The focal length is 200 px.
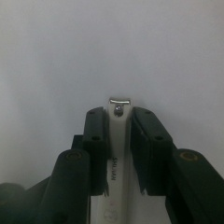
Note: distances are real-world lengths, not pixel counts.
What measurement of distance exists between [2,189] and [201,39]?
0.11 meters

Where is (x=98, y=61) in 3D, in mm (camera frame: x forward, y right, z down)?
(116, -8, -29)

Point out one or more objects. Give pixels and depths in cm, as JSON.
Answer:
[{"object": "nail clipper", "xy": [117, 140], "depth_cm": 9.0}]

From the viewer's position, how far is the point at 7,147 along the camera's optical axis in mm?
122

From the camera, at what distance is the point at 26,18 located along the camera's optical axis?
122 mm

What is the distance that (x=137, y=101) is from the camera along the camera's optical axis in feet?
0.37

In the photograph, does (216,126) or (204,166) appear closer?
(204,166)

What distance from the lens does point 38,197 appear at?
62mm

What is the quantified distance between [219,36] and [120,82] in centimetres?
5.6

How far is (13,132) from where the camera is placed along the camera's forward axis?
0.399 feet

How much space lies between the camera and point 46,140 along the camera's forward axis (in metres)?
0.12

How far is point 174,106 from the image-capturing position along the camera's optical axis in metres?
0.11

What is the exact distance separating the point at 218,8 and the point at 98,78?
7.2cm

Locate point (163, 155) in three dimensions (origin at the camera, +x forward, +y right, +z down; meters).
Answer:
(0.072, 0.018, 0.015)

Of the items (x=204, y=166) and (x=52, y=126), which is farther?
(x=52, y=126)

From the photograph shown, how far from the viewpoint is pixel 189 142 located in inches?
4.28

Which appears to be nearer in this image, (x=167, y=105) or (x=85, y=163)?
(x=85, y=163)

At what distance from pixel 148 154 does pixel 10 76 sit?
0.10 meters
